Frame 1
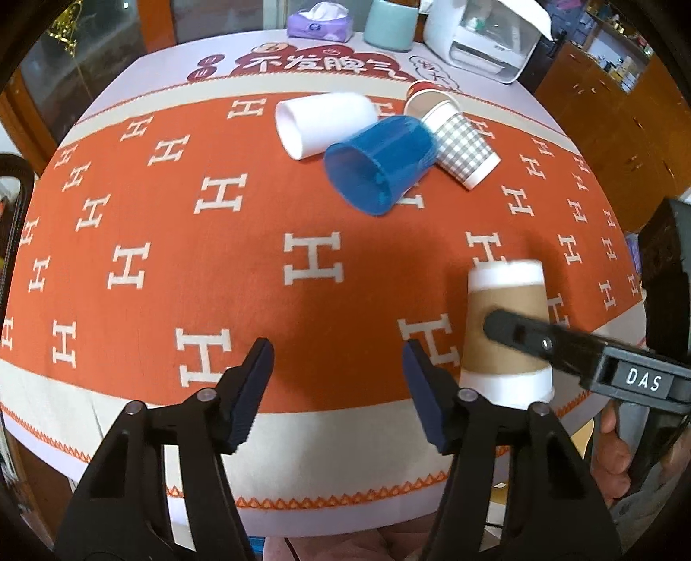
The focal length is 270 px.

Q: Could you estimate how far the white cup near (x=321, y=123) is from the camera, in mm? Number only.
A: 220
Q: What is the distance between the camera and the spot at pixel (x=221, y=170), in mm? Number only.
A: 244
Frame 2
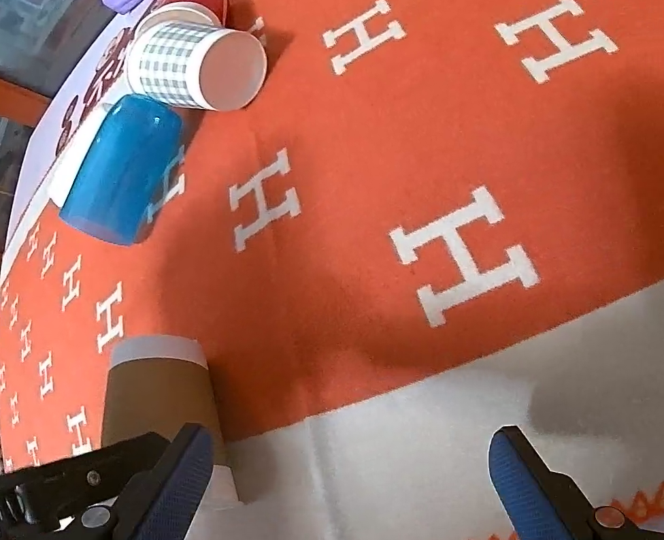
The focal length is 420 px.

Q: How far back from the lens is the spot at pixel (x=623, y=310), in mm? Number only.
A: 121
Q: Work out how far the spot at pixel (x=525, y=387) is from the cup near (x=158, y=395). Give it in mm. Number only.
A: 159
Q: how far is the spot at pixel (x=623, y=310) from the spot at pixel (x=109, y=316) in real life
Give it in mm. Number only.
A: 344
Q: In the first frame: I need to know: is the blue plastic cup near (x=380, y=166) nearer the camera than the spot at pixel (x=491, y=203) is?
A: yes
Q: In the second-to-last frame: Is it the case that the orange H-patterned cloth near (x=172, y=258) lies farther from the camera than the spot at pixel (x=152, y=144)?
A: no
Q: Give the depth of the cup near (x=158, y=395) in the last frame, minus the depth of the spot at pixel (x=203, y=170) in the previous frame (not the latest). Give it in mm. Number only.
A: -64
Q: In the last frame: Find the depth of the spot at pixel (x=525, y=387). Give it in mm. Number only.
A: 135
